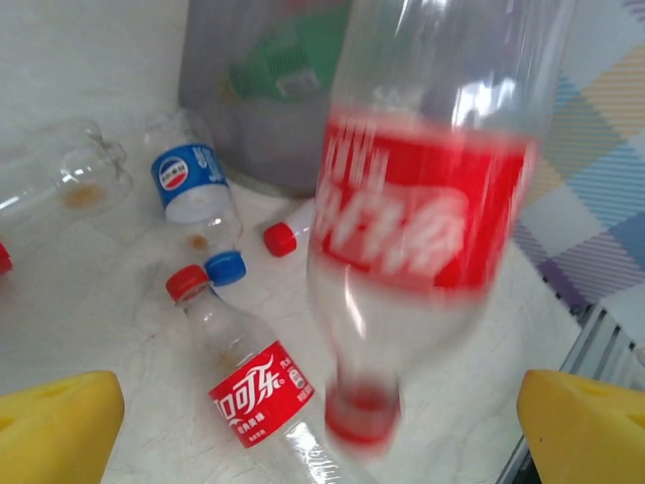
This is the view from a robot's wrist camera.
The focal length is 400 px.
**Question:** With y measured downward from the top of the image, whose center has the lower y number, the blue cap at [225, 267] or the Coca-Cola bottle at [444, 88]?
**Answer:** The Coca-Cola bottle.

**Question:** Would pushing the Coca-Cola bottle at [444, 88] to the right, as seen from the camera, move it toward the blue-labelled bottle at [203, 217]?
**Answer:** No.

**Question:** Does the blue-labelled bottle at [203, 217] fail to be nearer the lens than the Coca-Cola bottle at [444, 88]?
**Answer:** Yes.

**Question:** Would it be accurate to say the blue-labelled bottle at [203, 217] is farther from the camera than the Coca-Cola bottle at [444, 88]?
**Answer:** Yes.

**Question:** To centre the blue cap at [225, 267] by trimming the frame, which side should I trim, left or right?
**Answer:** Right.

**Question:** Which direction in the camera image, right or left, would you advise sending the gripper so it ends up nearer the blue cap at [225, 267]?
**Answer:** Left.

